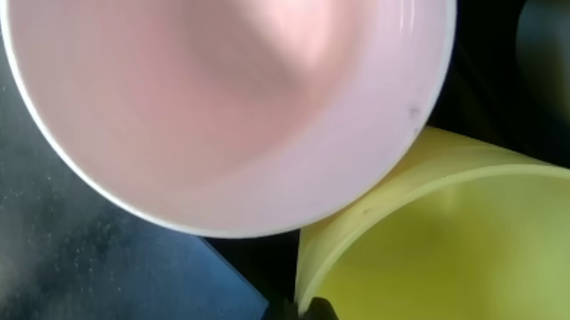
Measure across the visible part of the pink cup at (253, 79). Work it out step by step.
Real size ≈ 7.4 cm
Endpoints: (15, 79), (442, 79)
Size in the image = 442 − 15 = 427 px
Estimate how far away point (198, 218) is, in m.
0.093
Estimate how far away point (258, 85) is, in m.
0.156
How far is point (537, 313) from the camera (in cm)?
13.1
